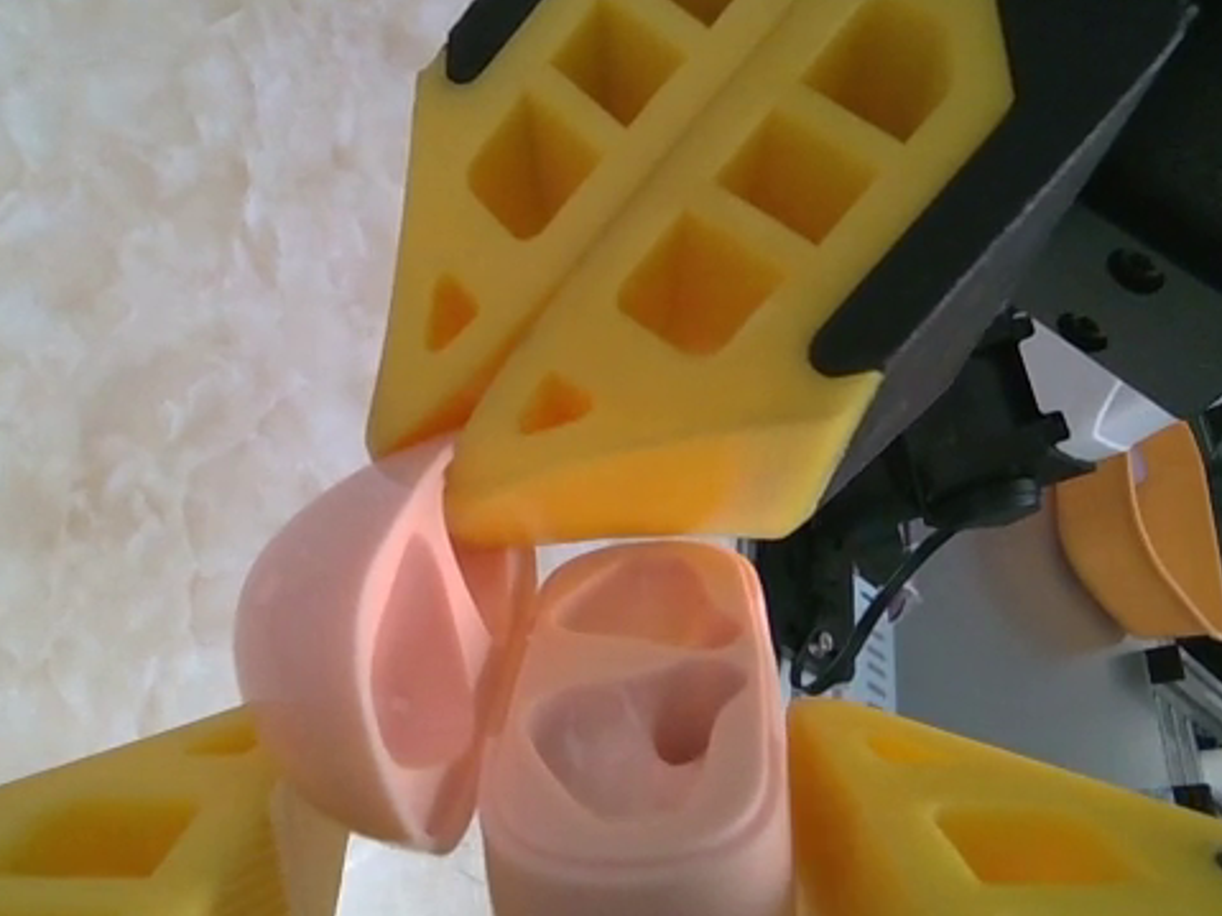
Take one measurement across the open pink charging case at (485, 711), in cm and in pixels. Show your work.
Actual span ≈ 3.7 cm
Edges: (256, 711), (781, 711)
Span in the image = 781 - 256 = 525 px
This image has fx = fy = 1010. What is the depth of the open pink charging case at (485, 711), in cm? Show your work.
Depth = focal length × actual span / span in the image = 1010 × 3.7 / 525 = 7.1 cm
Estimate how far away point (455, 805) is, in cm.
6.7
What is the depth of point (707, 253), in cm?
8.5
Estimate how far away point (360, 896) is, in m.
0.30
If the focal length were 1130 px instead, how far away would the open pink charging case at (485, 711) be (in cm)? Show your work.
Depth = focal length × actual span / span in the image = 1130 × 3.7 / 525 = 8.0 cm
